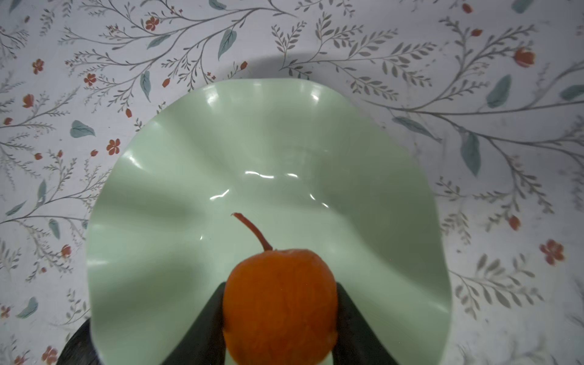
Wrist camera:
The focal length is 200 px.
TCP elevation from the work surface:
3.5 inches
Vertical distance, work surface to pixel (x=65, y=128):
0.0 inches
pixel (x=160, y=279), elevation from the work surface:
1.2 inches
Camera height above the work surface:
7.3 inches
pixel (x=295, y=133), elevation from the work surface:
1.6 inches
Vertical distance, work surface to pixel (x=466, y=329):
0.0 inches
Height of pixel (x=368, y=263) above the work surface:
1.1 inches
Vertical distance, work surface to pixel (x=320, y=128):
1.9 inches
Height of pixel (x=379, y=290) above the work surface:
1.4 inches
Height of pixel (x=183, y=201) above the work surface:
1.0 inches
